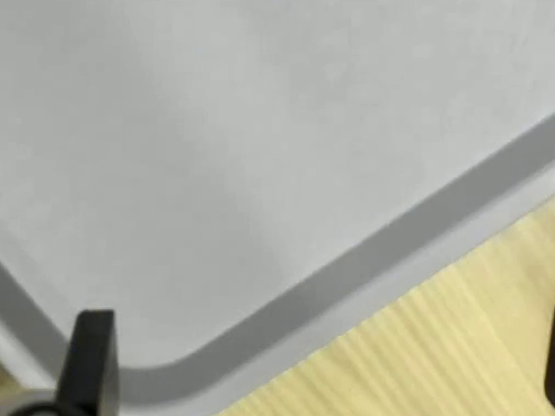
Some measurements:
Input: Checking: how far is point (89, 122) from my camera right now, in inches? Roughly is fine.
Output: Estimated at 11 inches.
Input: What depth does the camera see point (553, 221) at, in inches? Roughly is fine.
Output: That's 13 inches.
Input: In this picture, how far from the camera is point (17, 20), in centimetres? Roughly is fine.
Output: 26 centimetres or so.
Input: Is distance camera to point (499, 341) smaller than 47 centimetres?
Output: Yes.
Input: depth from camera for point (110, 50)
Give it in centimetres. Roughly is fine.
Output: Roughly 27 centimetres from the viewpoint.
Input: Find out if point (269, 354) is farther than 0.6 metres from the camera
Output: No.
